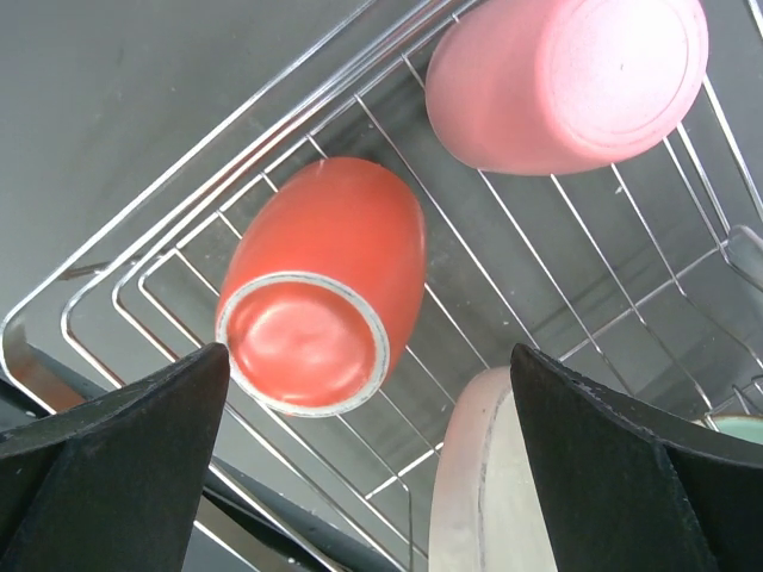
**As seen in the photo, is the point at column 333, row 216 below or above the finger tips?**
above

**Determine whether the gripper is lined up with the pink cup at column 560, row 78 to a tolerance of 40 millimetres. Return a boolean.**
false

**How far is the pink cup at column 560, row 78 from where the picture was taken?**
130 millimetres

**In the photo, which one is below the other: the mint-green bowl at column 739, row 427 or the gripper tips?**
the mint-green bowl at column 739, row 427

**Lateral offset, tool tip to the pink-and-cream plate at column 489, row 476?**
right by 46 millimetres

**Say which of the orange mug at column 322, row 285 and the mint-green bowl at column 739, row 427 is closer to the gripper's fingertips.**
the orange mug

